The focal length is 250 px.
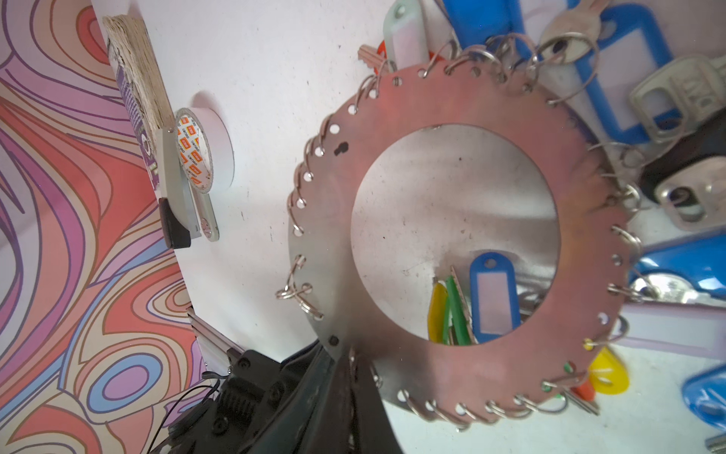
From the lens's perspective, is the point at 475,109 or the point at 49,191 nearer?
the point at 475,109

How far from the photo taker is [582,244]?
9.9 centimetres

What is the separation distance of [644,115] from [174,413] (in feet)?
2.796

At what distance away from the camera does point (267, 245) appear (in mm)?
296

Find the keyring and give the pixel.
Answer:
(321,235)

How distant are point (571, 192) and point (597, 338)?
0.172 feet

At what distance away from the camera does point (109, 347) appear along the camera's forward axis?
50.6 centimetres

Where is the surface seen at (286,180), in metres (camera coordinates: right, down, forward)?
(-0.059, -0.040, 0.240)

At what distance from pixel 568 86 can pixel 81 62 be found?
0.707 meters

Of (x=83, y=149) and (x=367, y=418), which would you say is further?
(x=83, y=149)

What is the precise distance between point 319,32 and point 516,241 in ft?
0.575

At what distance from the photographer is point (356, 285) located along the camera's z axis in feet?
0.345

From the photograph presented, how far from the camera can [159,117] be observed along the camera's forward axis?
341mm

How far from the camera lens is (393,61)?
14.2cm

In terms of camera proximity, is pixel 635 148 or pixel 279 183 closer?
pixel 635 148

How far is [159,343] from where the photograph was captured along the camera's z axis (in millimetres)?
570

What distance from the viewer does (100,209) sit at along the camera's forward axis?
48.8cm

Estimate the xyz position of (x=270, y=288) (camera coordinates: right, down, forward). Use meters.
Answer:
(-0.098, 0.074, 0.320)
